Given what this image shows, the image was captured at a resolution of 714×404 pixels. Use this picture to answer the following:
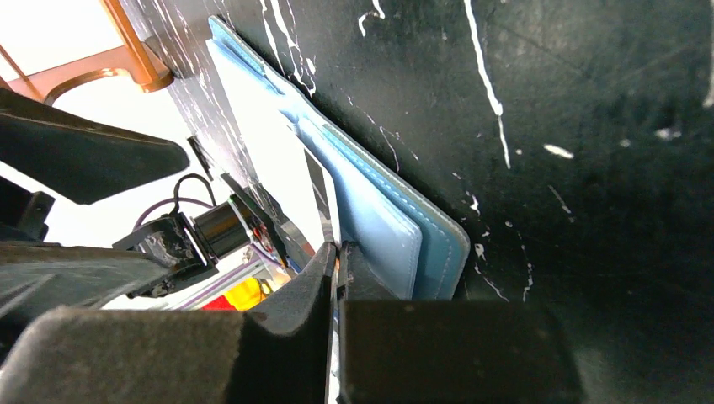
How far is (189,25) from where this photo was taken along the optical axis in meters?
0.224

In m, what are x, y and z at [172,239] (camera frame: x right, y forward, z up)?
(-0.208, 0.407, -0.038)

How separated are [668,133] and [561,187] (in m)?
0.017

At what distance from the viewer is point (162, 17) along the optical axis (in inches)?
11.39

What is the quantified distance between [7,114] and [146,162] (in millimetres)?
53

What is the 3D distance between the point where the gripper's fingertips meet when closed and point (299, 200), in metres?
0.032

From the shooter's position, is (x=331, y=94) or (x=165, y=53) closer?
(x=331, y=94)

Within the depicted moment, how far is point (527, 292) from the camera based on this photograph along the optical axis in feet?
0.260

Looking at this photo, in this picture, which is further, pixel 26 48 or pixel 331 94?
pixel 26 48

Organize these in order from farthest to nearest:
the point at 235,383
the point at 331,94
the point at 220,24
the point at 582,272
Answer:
the point at 220,24, the point at 331,94, the point at 582,272, the point at 235,383

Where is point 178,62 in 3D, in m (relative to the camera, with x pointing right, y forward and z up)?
(-0.170, 0.343, 0.136)

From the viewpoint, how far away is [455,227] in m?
0.086

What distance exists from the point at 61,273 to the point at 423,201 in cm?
13.3

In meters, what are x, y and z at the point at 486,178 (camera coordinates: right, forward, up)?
(0.025, 0.072, 0.005)

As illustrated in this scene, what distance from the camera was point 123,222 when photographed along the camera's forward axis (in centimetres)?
68.1

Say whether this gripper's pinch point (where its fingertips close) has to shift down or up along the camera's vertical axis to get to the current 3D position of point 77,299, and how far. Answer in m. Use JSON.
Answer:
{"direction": "down", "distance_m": 0.020}

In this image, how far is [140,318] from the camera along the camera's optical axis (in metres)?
0.033

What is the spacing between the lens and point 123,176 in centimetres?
18.0

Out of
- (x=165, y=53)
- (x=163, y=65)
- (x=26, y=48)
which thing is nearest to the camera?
(x=165, y=53)

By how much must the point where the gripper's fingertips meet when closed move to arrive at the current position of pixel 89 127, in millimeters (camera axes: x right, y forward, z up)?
(-111, 11, 52)

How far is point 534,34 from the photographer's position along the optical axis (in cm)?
4.9

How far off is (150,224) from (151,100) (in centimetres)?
33.3

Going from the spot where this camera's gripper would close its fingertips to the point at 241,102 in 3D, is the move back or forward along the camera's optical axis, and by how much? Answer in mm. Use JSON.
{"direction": "forward", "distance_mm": 25}

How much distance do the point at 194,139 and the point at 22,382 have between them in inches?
26.98

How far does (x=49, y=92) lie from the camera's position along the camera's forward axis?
1.403ft

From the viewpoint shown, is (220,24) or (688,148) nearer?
(688,148)

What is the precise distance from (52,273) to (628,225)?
0.557 feet
